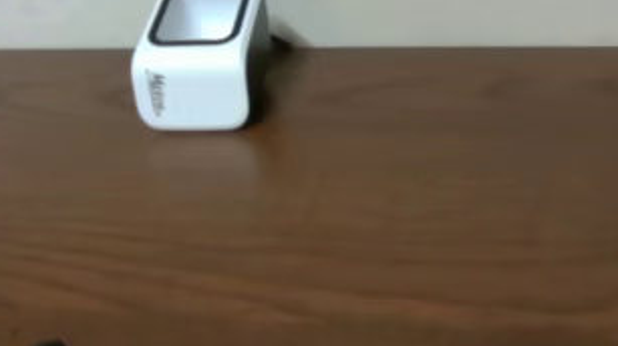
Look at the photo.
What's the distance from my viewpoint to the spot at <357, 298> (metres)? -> The estimated depth of the spot at <357, 298> from the camera is 0.345 metres.
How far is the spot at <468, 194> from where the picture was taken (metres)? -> The distance from the camera to the spot at <468, 194> is 0.409 metres.
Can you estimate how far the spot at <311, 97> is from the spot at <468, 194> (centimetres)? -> The spot at <311, 97> lies at a distance from the spot at <468, 194> of about 18.6 centimetres.
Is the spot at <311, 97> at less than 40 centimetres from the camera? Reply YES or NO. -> NO.
